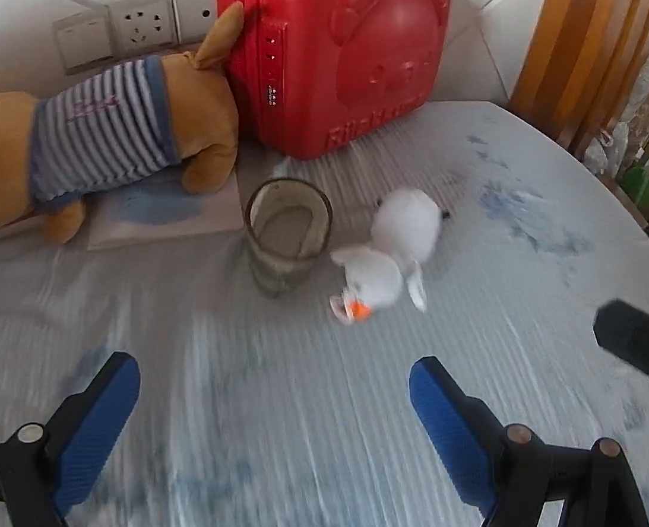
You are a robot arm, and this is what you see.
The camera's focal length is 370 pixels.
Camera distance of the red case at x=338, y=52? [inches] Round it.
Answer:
It's about 12 inches away.
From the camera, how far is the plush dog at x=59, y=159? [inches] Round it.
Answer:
I'd estimate 11 inches.
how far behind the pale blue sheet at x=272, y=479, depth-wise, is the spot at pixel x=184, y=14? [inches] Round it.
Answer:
6 inches.
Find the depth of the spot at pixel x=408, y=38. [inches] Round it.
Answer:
I'd say 14 inches.
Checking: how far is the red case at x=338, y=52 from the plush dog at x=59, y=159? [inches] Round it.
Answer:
Looks like 11 inches.
